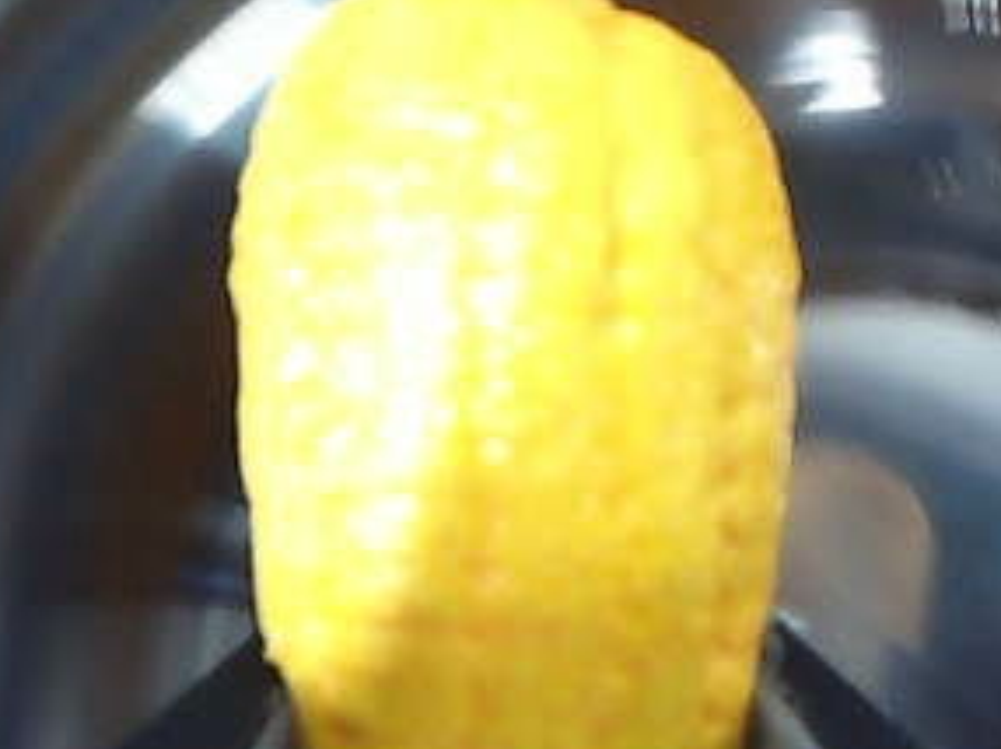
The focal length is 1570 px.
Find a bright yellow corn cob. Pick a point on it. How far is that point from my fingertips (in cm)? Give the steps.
Where the fingertips would meet: at (540, 652), depth ≈ 13.4 cm
Bright yellow corn cob: at (519, 246), depth ≈ 10.2 cm
Forward = object depth - fingertip depth = 10.2 - 13.4 = -3.2 cm
Right of the fingertips ≈ -0.1 cm
Down from the fingertips ≈ -3.2 cm
Total distance = √(forward² + right² + down²) = √((-3.2)² + (-0.1)² + (-3.2)²) = 4.5 cm
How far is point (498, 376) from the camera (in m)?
0.102
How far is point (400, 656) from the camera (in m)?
0.104
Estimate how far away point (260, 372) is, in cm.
10.9
